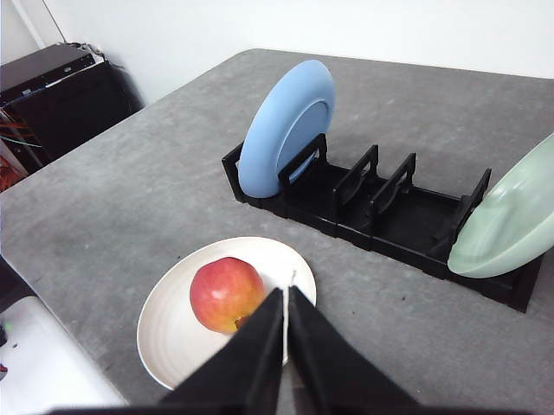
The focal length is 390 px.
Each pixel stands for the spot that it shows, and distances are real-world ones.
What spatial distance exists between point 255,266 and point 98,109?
4.924 feet

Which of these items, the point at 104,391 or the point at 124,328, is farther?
the point at 124,328

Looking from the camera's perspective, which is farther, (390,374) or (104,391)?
(104,391)

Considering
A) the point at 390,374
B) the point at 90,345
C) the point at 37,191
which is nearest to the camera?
the point at 390,374

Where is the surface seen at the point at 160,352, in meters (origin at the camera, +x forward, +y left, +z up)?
(0.415, 0.131, -0.154)

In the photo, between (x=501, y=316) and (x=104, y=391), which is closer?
(x=501, y=316)

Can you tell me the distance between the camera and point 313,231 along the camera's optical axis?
0.52m

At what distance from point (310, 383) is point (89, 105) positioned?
6.020 feet

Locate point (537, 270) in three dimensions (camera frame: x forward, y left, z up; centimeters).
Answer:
(35.2, -22.6, -5.7)

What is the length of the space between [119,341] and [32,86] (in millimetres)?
1447

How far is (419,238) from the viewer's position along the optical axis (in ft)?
1.53

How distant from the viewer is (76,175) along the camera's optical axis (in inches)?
30.14

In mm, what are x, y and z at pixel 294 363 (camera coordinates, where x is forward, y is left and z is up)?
(98, -3, -39)

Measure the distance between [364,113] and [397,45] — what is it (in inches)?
8.62

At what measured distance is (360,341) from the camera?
0.39m

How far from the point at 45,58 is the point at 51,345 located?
5.330 feet

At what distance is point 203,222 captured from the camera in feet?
1.91

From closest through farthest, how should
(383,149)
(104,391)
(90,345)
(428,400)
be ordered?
(428,400)
(104,391)
(90,345)
(383,149)

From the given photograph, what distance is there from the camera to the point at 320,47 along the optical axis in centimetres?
95.7

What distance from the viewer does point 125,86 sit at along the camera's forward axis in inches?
70.39

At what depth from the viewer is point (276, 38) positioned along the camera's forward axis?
3.378 ft

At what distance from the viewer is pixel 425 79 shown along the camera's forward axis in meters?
0.76

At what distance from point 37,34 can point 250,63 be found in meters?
1.54
